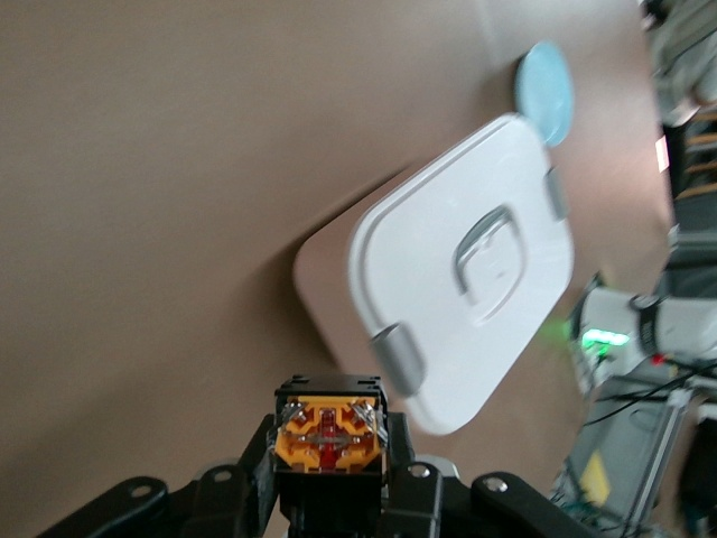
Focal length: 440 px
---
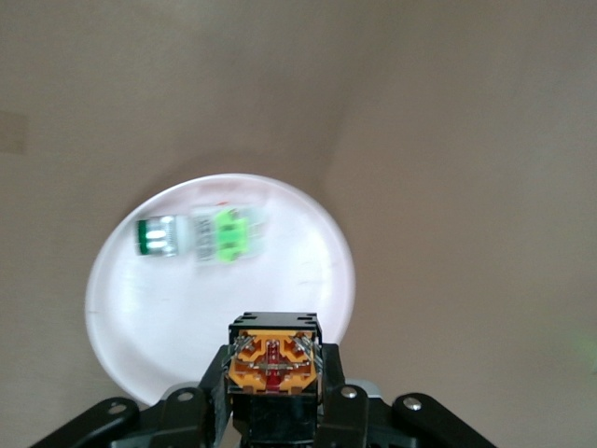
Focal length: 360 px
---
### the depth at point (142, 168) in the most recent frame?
Approximately 23.7 centimetres.

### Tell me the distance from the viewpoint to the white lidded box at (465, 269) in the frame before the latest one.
Looks like 40.6 centimetres.

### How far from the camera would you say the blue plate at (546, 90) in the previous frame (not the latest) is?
It's roughly 78.8 centimetres from the lens.

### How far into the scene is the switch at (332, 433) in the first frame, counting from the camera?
Somewhere near 13.1 centimetres.

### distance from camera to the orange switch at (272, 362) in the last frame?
About 13.3 centimetres from the camera.

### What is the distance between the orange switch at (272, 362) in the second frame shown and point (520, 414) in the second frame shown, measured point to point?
Around 42.4 centimetres.

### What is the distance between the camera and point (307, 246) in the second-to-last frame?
47.0 centimetres or so.

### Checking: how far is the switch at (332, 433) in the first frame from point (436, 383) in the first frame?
28.3 centimetres or so.

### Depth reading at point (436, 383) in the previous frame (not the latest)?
About 39.8 centimetres from the camera.

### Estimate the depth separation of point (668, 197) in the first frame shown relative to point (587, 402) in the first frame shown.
Looks like 33.8 centimetres.

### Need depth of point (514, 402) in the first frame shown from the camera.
The camera is 81.0 centimetres from point (514, 402) in the first frame shown.

